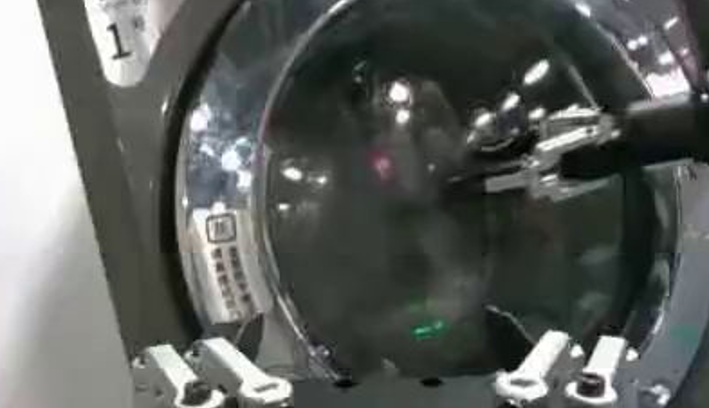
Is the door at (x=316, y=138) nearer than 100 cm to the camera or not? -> yes
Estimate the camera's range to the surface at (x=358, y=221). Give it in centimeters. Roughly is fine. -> 57
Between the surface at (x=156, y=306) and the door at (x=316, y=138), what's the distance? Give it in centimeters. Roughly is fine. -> 21
